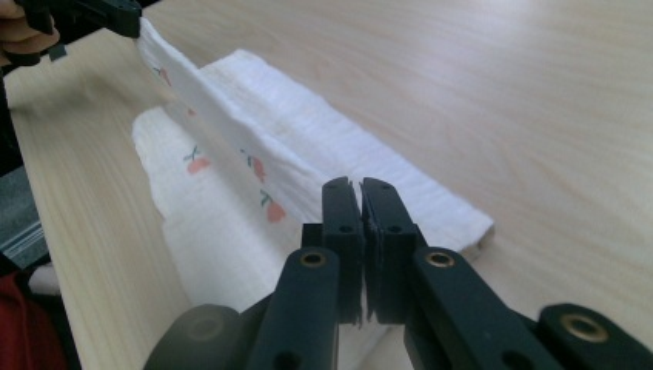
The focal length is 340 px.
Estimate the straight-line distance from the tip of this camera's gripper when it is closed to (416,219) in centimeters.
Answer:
8.4

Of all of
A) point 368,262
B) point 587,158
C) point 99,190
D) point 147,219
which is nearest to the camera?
point 368,262

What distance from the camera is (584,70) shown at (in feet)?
0.79

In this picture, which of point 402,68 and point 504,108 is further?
point 402,68

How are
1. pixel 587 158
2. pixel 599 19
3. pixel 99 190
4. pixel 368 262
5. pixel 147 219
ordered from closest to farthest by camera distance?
pixel 368 262
pixel 587 158
pixel 147 219
pixel 99 190
pixel 599 19

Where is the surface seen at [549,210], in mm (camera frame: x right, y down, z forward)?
(120, 14, 178)

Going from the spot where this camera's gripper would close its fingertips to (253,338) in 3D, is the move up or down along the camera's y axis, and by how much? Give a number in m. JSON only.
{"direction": "down", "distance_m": 0.019}

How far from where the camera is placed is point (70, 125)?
321 millimetres

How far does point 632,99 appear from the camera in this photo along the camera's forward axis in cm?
21.6

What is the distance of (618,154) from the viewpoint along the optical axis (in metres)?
0.19

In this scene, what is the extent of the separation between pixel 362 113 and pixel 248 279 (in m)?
0.15

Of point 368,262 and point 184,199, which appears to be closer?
point 368,262

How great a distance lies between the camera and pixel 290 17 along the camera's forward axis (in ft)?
1.26

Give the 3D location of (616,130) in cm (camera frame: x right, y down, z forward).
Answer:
(17.8, -3.3, 20.3)

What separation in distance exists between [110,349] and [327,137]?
17.7cm

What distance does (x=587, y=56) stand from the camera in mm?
250

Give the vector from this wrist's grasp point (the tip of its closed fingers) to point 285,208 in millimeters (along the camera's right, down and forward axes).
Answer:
(-33, 8, 90)

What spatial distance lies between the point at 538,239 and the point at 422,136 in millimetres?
95

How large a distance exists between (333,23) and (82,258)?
1.009 ft

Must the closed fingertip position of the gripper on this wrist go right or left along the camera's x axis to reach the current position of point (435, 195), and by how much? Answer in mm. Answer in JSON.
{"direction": "right", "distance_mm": 55}

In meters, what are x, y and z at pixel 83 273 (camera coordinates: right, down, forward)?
(-0.149, 0.055, 0.205)

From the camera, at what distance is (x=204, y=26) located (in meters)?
0.41

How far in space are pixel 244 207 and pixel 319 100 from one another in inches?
4.35

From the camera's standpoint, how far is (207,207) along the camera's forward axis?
22.1 centimetres

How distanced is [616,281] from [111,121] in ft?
1.26

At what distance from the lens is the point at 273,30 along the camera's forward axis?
372mm

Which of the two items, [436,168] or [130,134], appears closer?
[436,168]
